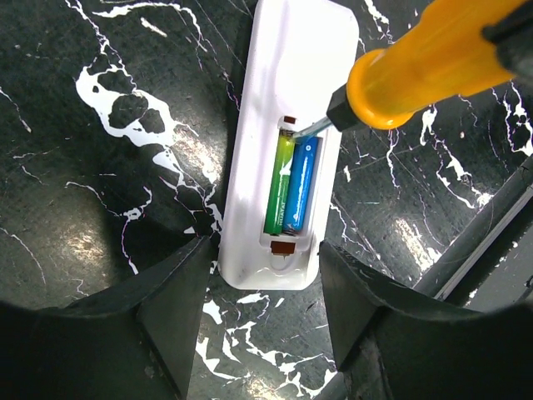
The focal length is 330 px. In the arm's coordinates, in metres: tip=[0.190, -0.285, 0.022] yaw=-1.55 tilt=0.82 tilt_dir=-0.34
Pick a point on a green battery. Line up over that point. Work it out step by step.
Green battery: pixel (286, 145)
Spot straight below the gripper: (263, 245)
Error right in the image ≈ 0.008 m
Error up in the image ≈ 0.045 m
Image right, in the arm's axes = (cos(yaw), sin(yaw)) = (cos(-1.55), sin(-1.55)) = (0.021, -1.000)
Image up, in the arm's axes = (-sin(yaw), cos(yaw)) = (1.000, 0.021)
Move = error right × image right + error up × image up = 0.008 × (0.021, -1.000) + 0.045 × (1.000, 0.021) = (0.045, -0.007) m
New position = tip + move = (0.190, -0.285) + (0.045, -0.007) = (0.235, -0.292) m
Length of the move = √(0.045² + (-0.007)²) = 0.046 m
Lined up already (within 0.02 m)? 0.046 ≥ 0.02, so no
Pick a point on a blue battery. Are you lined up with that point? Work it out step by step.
Blue battery: pixel (302, 167)
Spot straight below the gripper: (263, 245)
Error right in the image ≈ 0.017 m
Error up in the image ≈ 0.036 m
Image right, in the arm's axes = (cos(yaw), sin(yaw)) = (cos(-1.55), sin(-1.55)) = (0.021, -1.000)
Image up, in the arm's axes = (-sin(yaw), cos(yaw)) = (1.000, 0.021)
Move = error right × image right + error up × image up = 0.017 × (0.021, -1.000) + 0.036 × (1.000, 0.021) = (0.036, -0.016) m
New position = tip + move = (0.190, -0.285) + (0.036, -0.016) = (0.226, -0.301) m
Length of the move = √(0.036² + (-0.016)²) = 0.039 m
Lined up (within 0.02 m)? 0.039 ≥ 0.02, so no
